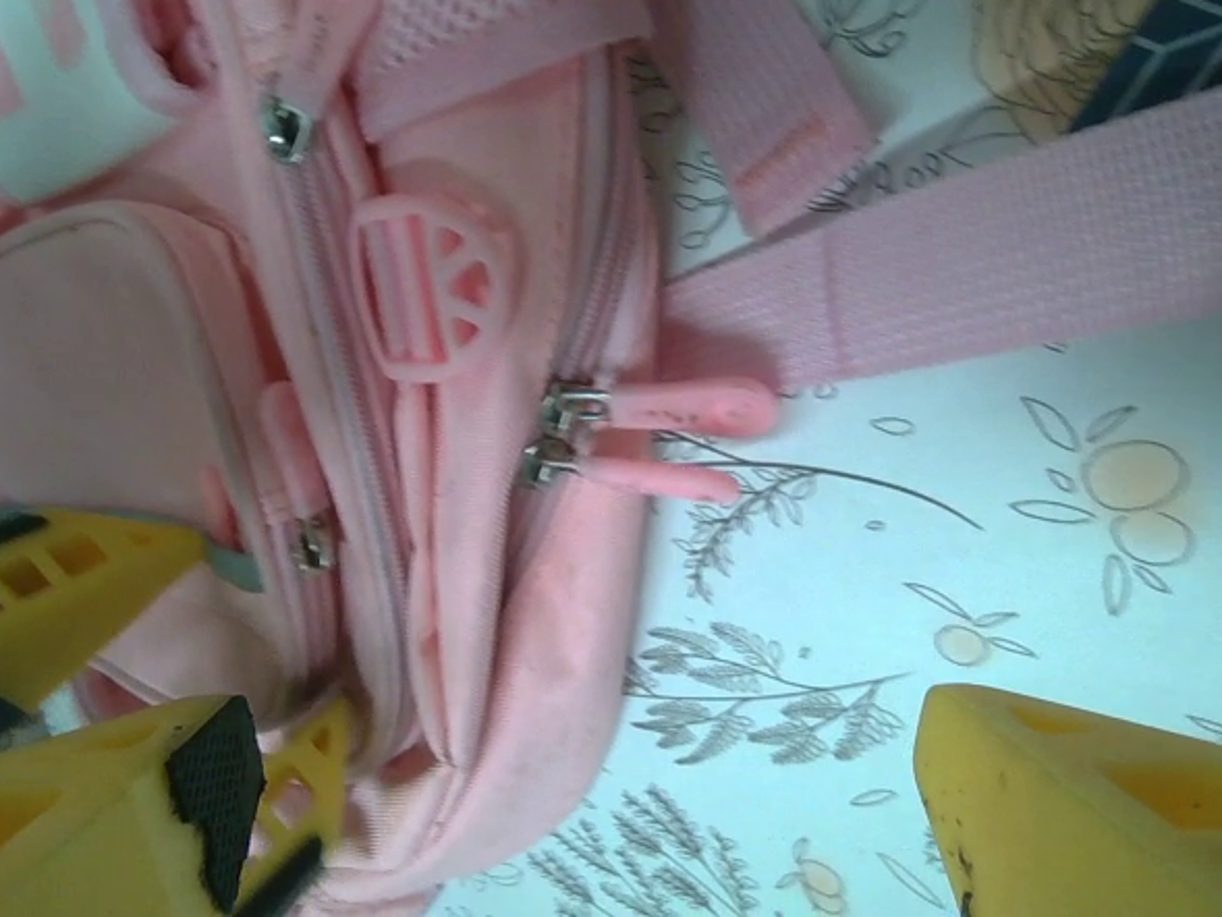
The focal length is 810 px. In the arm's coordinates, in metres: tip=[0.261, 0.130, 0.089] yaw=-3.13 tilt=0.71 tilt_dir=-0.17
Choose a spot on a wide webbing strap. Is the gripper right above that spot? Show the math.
Wide webbing strap: at (984, 264)
Where the gripper would land: (851, 505)
Error right in the picture ≈ 0.018 m
Error up in the picture ≈ 0.045 m
Picture right, in the arm's axes = (cos(yaw), sin(yaw)) = (cos(-3.13), sin(-3.13)) = (-1.000, -0.012)
Picture up, in the arm's axes = (-sin(yaw), cos(yaw)) = (0.012, -1.000)
Move = error right × picture right + error up × picture up = 0.018 × (-1.000, -0.012) + 0.045 × (0.012, -1.000) = (-0.017, -0.045) m
Goal = tip + move = (0.261, 0.130) + (-0.017, -0.045) = (0.244, 0.085) m
Length of the move = √((-0.017)² + (-0.045)²) = 0.048 m
Lined up (within 0.02 m)? 0.048 ≥ 0.02, so no
